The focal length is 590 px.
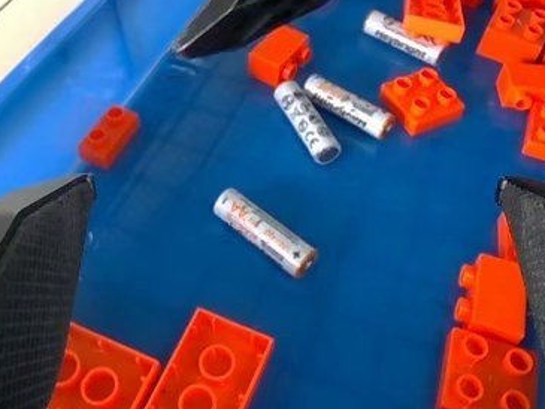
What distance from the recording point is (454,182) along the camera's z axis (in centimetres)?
26.4

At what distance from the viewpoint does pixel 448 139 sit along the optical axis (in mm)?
278

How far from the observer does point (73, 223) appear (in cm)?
9.0

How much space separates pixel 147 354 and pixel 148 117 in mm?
117

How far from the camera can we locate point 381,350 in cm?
21.9

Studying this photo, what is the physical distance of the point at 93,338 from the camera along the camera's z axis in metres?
0.203

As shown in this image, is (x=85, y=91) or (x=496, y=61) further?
(x=496, y=61)

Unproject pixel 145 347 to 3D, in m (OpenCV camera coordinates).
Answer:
(-0.046, 0.051, 0.214)

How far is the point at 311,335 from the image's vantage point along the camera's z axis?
0.726 feet

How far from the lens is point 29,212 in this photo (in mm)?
75

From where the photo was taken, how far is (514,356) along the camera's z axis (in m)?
0.209

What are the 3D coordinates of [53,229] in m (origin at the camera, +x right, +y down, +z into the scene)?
(-0.031, 0.004, 0.081)

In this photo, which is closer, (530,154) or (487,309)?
(487,309)

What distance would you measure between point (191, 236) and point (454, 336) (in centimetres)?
10.7

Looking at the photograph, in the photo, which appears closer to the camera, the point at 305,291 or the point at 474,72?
the point at 305,291

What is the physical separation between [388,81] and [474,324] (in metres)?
0.135

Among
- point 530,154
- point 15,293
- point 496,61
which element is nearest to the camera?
point 15,293

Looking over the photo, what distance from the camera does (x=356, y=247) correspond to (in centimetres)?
24.4

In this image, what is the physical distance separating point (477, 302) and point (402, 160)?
78 millimetres

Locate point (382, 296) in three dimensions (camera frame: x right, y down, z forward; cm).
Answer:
(4.2, 3.5, 23.2)

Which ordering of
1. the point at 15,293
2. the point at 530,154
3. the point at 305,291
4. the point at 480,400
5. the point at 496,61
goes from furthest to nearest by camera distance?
the point at 496,61, the point at 530,154, the point at 305,291, the point at 480,400, the point at 15,293

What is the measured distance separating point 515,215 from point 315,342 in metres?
0.131

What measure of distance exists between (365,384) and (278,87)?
0.141m
